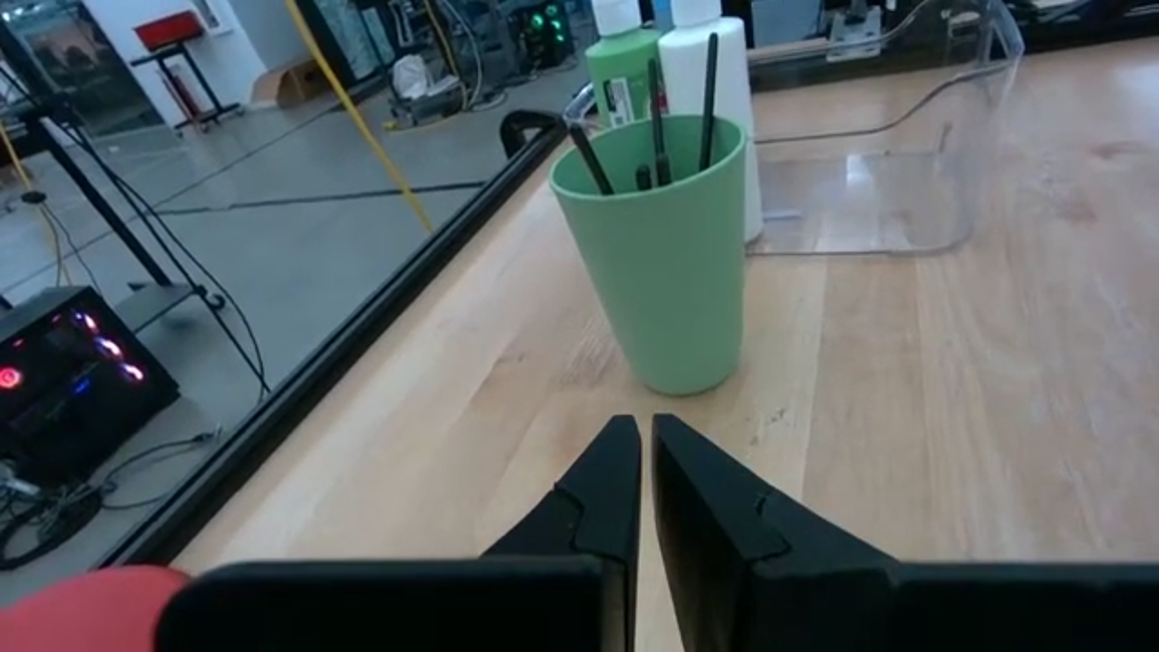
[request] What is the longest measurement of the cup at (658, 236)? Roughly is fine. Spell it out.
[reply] Thirteen centimetres.
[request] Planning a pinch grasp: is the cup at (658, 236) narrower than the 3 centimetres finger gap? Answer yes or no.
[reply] No.
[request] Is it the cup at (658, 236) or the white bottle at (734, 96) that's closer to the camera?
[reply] The cup.
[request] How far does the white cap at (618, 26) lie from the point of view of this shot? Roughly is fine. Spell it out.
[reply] Thirty-three centimetres.
